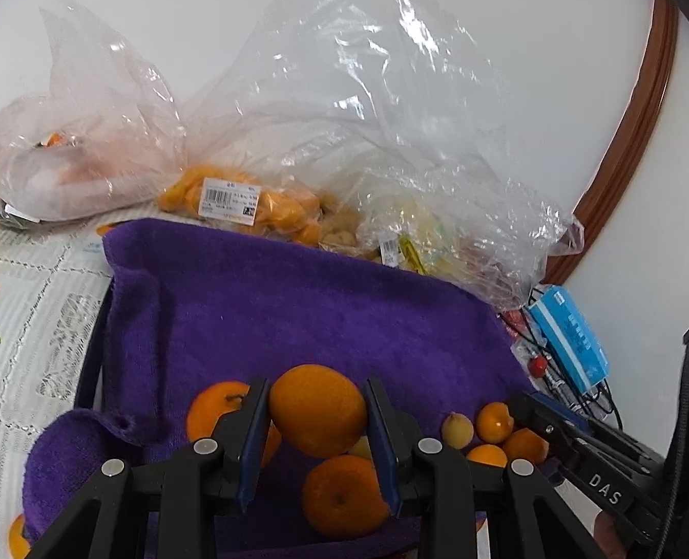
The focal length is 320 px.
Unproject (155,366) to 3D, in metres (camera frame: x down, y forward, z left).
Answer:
(0.044, 0.138, 0.098)

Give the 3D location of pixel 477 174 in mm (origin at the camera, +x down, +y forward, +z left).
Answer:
(-84, 224, -106)

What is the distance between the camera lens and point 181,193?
25.5cm

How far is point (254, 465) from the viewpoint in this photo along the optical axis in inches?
2.93

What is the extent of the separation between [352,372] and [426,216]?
159 millimetres

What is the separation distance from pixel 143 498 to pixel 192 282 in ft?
0.54

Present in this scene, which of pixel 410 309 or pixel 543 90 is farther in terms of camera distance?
pixel 543 90

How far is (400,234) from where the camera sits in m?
0.30

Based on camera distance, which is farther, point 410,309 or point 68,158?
point 410,309

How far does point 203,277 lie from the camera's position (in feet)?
0.67

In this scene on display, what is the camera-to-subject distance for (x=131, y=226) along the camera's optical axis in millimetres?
170

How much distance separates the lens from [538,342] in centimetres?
35.2

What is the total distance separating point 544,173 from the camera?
0.47 metres

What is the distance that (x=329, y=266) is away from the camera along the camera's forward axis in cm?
25.2

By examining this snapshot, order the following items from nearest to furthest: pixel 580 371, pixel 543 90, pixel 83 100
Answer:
pixel 83 100 < pixel 580 371 < pixel 543 90

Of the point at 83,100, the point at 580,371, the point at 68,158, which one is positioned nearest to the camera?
the point at 83,100

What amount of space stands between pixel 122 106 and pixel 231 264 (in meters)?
0.14

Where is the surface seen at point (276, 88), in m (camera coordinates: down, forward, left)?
(-0.097, 0.135, 0.032)

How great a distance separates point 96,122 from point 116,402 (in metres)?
0.17

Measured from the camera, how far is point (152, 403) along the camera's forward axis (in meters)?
0.12

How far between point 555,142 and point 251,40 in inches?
20.56

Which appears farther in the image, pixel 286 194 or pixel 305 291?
pixel 286 194

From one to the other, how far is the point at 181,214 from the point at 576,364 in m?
0.51
